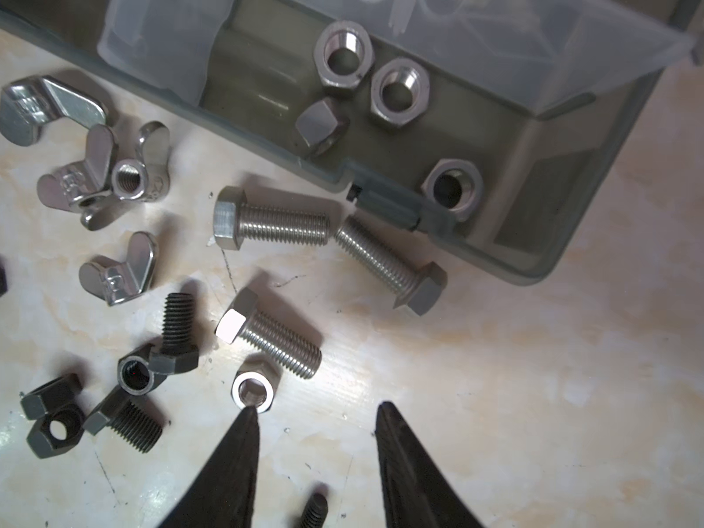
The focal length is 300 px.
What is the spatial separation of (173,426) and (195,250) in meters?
0.09

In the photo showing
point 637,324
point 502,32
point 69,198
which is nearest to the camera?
point 502,32

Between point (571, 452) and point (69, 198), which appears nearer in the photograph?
point (69, 198)

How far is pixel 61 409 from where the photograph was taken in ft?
0.47

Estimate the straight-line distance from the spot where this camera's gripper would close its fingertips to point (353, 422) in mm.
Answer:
71

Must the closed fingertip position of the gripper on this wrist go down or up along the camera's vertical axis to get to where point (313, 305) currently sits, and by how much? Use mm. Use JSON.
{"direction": "up", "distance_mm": 29}

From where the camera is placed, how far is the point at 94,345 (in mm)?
149

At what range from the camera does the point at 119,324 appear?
148 millimetres

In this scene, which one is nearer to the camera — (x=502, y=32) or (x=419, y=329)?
(x=502, y=32)

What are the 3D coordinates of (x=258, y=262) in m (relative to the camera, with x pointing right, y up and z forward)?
(-0.048, 0.001, 0.146)

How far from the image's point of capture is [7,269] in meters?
0.14

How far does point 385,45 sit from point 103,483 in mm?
263

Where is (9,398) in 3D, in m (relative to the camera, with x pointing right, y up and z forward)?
(-0.198, -0.073, 0.152)

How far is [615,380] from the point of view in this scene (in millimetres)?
161

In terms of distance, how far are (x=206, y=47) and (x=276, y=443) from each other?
0.18 m

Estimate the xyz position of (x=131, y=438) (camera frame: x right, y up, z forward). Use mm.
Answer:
(-113, -84, 142)

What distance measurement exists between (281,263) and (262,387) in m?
0.06

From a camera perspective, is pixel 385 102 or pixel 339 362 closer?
pixel 385 102

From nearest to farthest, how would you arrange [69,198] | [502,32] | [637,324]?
[502,32] → [69,198] → [637,324]

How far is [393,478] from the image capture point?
82 mm

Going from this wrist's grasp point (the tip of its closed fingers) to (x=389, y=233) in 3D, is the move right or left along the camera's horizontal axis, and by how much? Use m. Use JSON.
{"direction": "right", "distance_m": 0.027}

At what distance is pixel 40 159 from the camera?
13.6cm

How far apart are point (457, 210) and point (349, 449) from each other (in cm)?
12.6

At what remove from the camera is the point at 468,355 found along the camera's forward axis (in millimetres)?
157

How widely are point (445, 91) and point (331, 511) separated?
20.8 cm

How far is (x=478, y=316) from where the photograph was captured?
15.4cm

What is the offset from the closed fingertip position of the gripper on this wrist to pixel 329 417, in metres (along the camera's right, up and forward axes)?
(-0.003, -0.027, 0.063)
